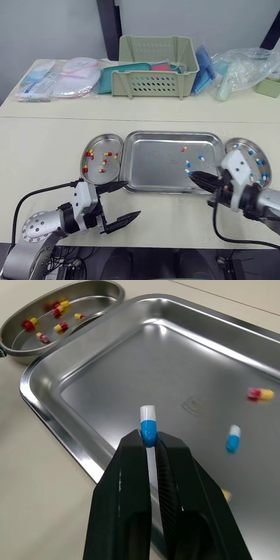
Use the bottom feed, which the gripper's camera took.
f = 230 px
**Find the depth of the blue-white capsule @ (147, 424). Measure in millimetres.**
109 mm.

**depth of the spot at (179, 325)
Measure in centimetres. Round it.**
27 cm.

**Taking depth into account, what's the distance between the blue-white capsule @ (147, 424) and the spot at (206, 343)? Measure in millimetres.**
182 mm.

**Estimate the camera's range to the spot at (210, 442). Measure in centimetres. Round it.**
19 cm.

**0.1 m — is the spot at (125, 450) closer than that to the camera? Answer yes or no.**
Yes.

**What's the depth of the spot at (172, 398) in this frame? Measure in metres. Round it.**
0.22 m.

